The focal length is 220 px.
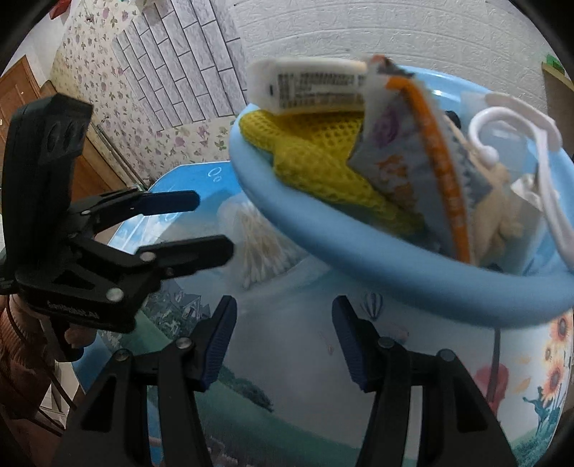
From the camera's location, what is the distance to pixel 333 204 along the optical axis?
0.07m

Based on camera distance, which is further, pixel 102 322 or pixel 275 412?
pixel 275 412

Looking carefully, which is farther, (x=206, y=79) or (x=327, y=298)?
(x=206, y=79)

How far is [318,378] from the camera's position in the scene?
111mm

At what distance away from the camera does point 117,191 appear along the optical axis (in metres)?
0.15

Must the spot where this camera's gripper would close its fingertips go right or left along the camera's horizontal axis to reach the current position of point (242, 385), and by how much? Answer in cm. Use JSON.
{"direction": "left", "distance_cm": 2.8}

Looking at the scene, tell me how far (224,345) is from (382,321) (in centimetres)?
9.3

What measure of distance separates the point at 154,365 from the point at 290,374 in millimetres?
82

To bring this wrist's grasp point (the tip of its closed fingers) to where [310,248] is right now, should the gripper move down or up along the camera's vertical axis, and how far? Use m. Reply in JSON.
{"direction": "up", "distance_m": 0.035}

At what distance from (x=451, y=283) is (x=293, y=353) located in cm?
11.0

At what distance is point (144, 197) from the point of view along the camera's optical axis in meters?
0.14

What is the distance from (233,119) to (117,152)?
746mm

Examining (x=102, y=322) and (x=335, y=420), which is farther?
(x=335, y=420)

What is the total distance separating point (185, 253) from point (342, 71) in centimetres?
10.2

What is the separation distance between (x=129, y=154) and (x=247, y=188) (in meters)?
1.57

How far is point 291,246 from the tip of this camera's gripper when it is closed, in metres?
0.04

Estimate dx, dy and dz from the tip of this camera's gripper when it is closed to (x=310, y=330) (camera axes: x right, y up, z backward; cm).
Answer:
(1.5, -1.9, -0.1)

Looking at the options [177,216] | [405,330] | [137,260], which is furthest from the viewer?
[177,216]

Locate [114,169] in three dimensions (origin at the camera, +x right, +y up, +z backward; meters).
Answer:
(-1.422, 0.610, -1.369)

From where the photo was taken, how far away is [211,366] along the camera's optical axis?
7.0 centimetres

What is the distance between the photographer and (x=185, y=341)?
0.240 ft

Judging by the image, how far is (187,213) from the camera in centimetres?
23.8

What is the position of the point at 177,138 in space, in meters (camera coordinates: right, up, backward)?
(-0.514, 0.500, -0.887)

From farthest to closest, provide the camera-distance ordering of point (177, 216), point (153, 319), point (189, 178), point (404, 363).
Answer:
point (189, 178) → point (177, 216) → point (153, 319) → point (404, 363)

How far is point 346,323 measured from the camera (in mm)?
90

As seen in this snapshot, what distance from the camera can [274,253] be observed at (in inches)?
6.00

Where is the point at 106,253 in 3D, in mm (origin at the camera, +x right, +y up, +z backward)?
(-87, -6, -81)
